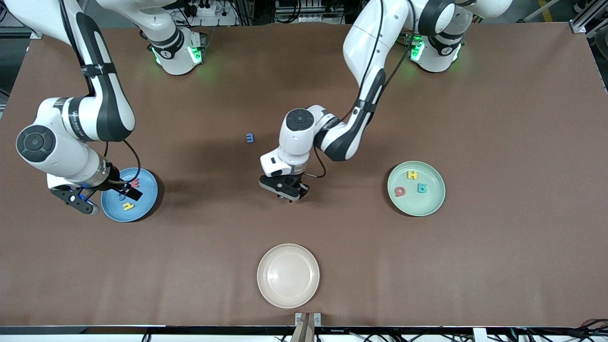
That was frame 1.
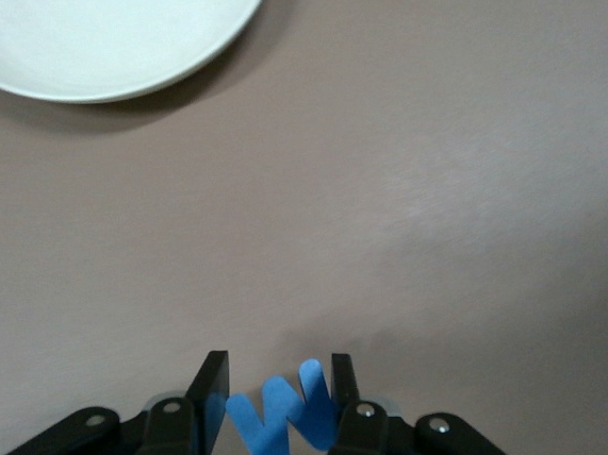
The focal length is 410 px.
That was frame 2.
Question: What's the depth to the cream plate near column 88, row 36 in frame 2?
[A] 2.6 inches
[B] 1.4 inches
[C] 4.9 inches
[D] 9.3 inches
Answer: D

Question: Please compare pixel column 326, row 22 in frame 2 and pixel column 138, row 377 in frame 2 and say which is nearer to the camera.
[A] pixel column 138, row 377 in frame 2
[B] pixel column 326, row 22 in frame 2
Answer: A

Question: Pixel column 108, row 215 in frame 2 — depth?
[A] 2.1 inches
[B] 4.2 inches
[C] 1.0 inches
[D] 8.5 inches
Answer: D

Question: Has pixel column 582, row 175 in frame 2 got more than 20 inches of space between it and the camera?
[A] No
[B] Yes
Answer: A

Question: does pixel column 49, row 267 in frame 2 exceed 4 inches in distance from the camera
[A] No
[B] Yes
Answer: B

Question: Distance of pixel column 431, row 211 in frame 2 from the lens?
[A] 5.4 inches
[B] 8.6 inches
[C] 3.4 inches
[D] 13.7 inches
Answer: B

